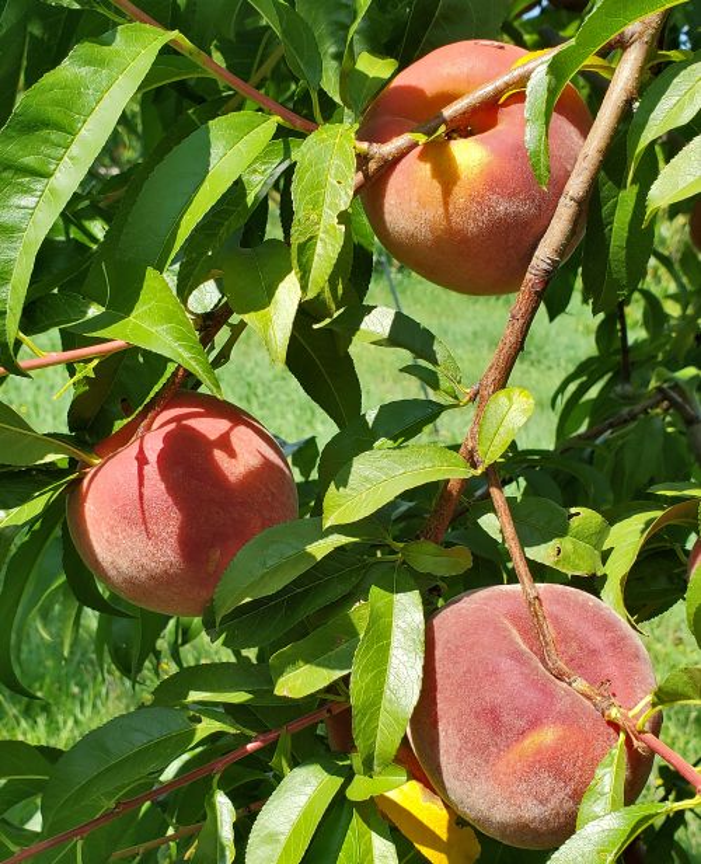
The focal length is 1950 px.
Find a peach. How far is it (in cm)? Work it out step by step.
Location: (522, 709)
Edges: (499, 838), (547, 585)
Size in pixels = √((547 − 499)² + (838 − 585)²) = 258 px
True size ≈ 7.4 cm
Distance = focal length × true size ÷ size in pixels = 1950 × 7.4 ÷ 258 = 55.9 cm
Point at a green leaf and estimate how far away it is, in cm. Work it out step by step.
Location: (387, 668)
Edges: (373, 772), (398, 564)
Size in pixels = √((398 − 373)² + (772 − 564)²) = 209 px
True size ≈ 6.1 cm
Distance = focal length × true size ÷ size in pixels = 1950 × 6.1 ÷ 209 = 56.9 cm
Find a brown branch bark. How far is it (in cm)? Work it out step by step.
Location: (554, 250)
Edges: (428, 536), (659, 14)
Size in pixels = √((659 − 428)² + (536 − 14)²) = 571 px
True size ≈ 17.5 cm
Distance = focal length × true size ÷ size in pixels = 1950 × 17.5 ÷ 571 = 59.8 cm
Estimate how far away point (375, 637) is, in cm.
57.2
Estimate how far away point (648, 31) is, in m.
0.61
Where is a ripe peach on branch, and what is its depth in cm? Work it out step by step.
Location: (180, 501)
Edges: (96, 574), (264, 428)
Size in pixels = √((264 − 96)² + (574 − 428)²) = 223 px
True size ≈ 7.1 cm
Distance = focal length × true size ÷ size in pixels = 1950 × 7.1 ÷ 223 = 62.1 cm
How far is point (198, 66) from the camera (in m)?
0.62
